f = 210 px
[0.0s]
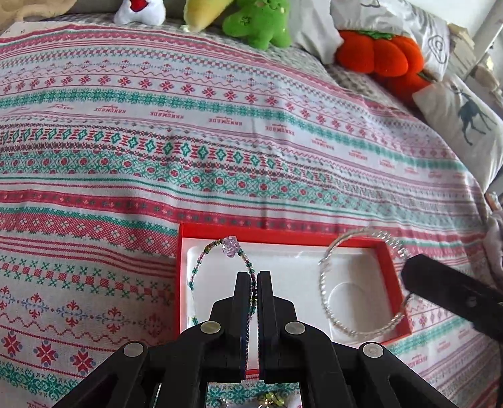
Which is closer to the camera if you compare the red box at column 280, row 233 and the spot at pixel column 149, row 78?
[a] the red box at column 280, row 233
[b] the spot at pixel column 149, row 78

[a] the red box at column 280, row 233

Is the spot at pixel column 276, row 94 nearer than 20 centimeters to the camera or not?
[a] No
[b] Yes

[a] No

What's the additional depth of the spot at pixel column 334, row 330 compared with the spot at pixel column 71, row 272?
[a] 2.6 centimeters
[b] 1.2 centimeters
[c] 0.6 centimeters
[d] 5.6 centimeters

[a] 2.6 centimeters

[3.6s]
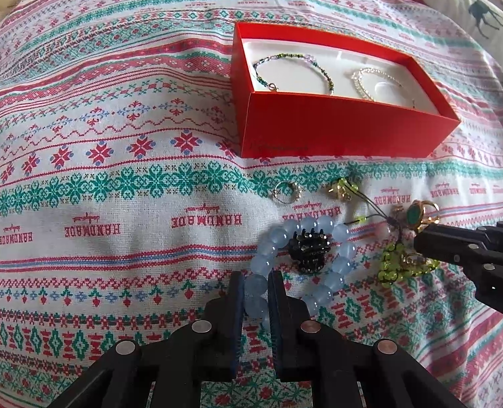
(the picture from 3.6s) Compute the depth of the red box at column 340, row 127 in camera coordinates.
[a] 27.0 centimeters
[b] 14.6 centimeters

[b] 14.6 centimeters

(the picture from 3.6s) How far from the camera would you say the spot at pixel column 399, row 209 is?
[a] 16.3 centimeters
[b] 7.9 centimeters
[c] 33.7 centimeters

[a] 16.3 centimeters

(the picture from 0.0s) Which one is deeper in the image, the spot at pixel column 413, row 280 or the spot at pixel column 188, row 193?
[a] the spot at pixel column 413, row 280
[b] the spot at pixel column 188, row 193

[b] the spot at pixel column 188, row 193

